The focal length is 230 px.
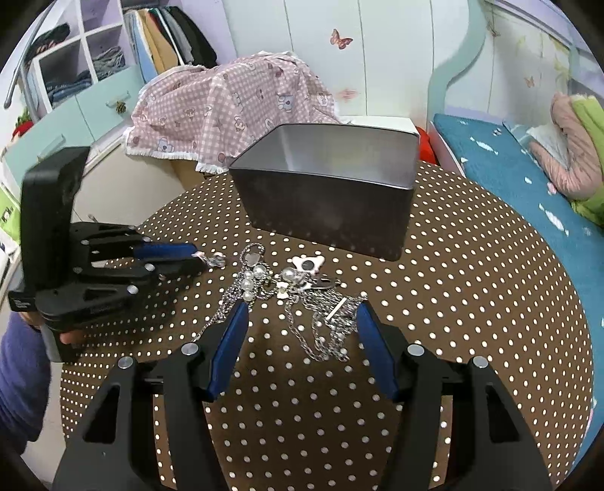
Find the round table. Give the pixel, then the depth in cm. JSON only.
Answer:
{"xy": [472, 302], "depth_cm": 13.4}

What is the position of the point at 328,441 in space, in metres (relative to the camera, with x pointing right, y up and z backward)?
(0.016, -0.112, -0.098)

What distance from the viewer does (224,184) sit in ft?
0.96

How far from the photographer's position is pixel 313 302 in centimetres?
16.0

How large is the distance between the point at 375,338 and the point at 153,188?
3.460 feet

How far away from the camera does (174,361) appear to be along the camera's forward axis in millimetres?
63

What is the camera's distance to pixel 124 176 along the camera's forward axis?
686 millimetres

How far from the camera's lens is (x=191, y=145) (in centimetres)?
79.8

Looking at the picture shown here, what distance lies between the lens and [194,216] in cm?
25.6

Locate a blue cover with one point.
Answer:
(521, 170)

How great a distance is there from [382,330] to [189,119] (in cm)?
90.5

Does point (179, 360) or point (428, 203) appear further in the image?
point (428, 203)

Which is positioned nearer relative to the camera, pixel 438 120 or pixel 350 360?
pixel 350 360

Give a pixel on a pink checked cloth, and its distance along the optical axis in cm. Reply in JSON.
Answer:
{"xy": [234, 102], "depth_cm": 62.6}

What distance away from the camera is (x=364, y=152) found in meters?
0.21

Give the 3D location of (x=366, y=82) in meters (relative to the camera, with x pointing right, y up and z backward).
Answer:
(0.371, 0.936, -1.063)

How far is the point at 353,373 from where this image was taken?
0.12m

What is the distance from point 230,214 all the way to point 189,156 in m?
0.75

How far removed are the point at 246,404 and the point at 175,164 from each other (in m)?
1.08
